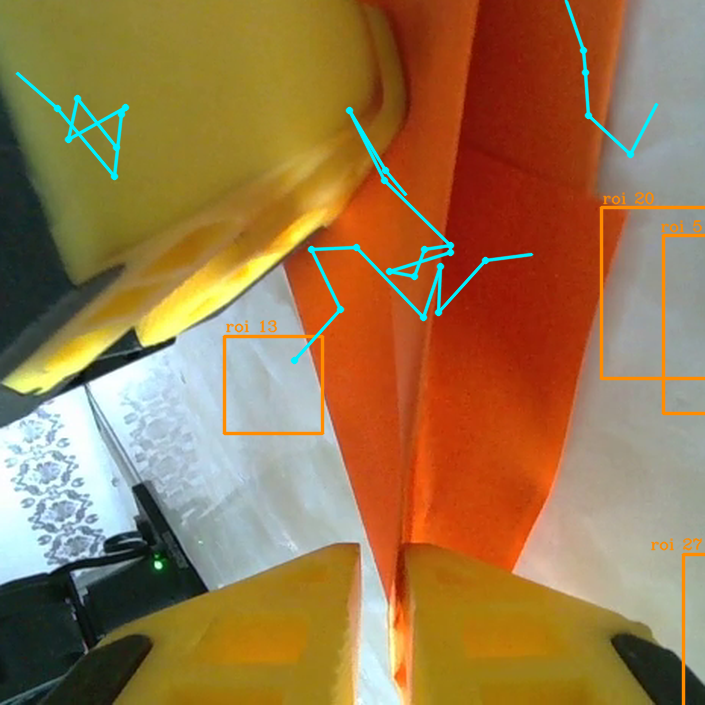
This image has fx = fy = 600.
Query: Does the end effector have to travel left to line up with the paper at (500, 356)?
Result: No.
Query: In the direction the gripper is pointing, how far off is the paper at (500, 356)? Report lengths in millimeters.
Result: 6
